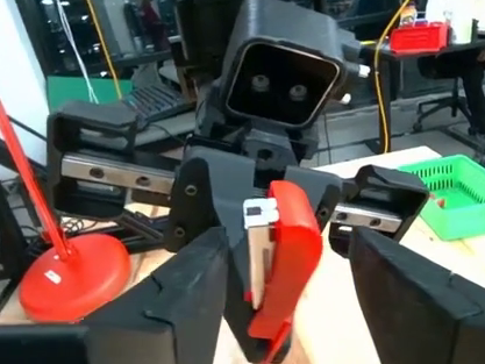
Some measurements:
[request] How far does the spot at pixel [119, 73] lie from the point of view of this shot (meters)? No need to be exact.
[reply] 3.3 m
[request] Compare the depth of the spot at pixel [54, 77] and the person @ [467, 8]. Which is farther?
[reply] the spot at pixel [54, 77]
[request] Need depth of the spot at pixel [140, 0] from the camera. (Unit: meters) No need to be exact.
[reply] 3.2 m
